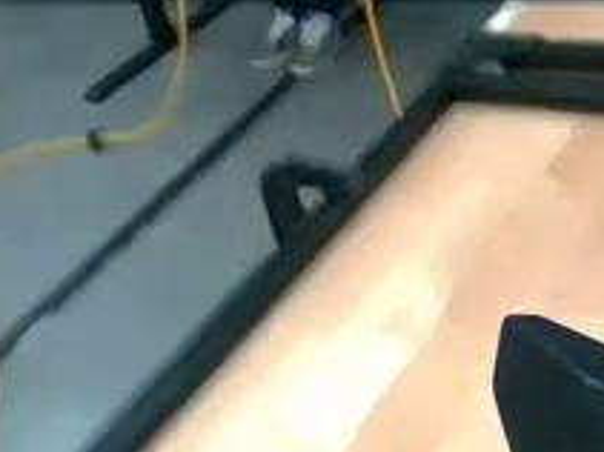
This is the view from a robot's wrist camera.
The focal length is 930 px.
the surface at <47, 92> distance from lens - 3.18 m
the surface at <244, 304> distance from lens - 0.61 m
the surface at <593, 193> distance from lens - 0.65 m
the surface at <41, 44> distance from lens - 3.61 m
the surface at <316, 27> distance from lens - 2.83 m
